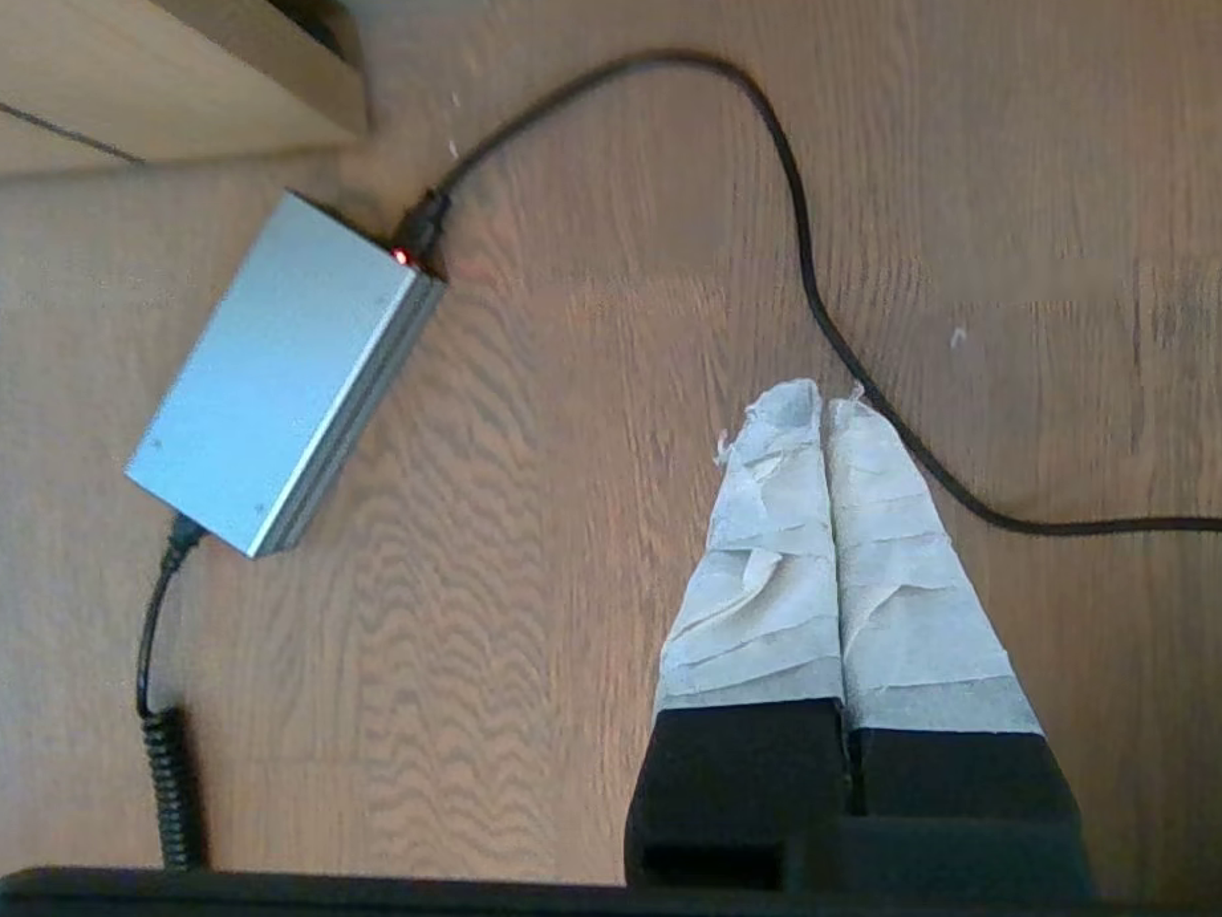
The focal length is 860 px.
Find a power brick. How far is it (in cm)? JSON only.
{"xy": [279, 373], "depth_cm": 55.2}
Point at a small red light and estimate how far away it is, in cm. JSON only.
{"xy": [401, 255], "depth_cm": 55.5}
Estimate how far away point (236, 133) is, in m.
0.539
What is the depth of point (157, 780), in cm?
61.1
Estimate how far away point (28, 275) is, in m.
0.620
